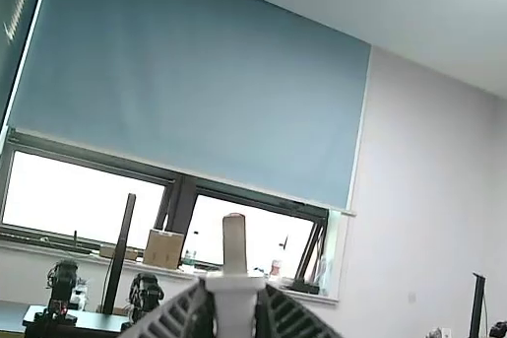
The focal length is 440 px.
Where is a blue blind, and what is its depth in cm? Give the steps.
Location: (188, 103)
Opposite edges: (35, 33), (361, 112)
Size in pixels = √((361 − 35)² + (112 − 33)²) = 335 px
Actual size ≈ 170.7 cm
Depth = focal length × actual size ÷ size in pixels = 440 × 170.7 ÷ 335 = 224.2 cm
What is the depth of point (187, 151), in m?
2.188
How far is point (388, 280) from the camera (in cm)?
268.5
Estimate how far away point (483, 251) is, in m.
2.951
